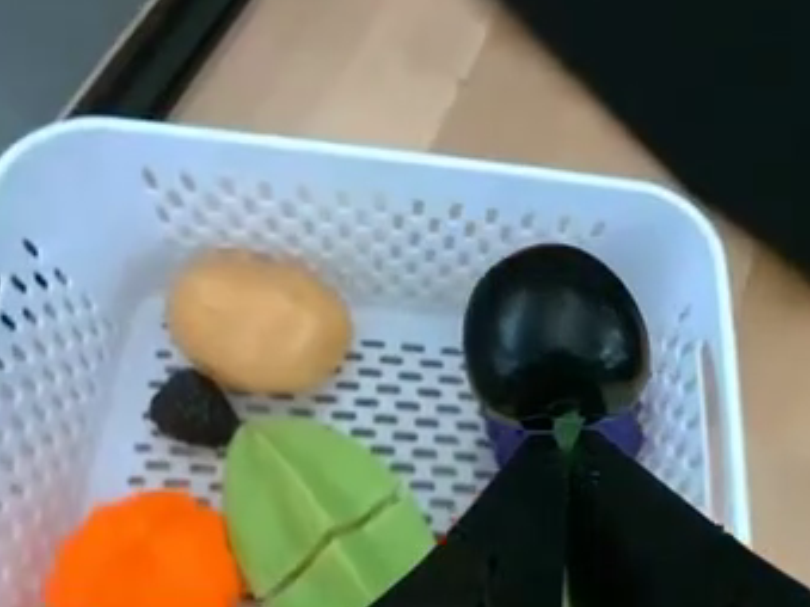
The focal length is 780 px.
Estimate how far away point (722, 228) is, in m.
0.321
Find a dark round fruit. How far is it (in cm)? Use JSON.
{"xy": [557, 340], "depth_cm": 10.7}
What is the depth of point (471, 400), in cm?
27.3
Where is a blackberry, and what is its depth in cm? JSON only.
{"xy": [189, 412], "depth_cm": 24.0}
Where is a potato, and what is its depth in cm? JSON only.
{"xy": [259, 321], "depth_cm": 23.5}
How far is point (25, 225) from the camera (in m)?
0.201
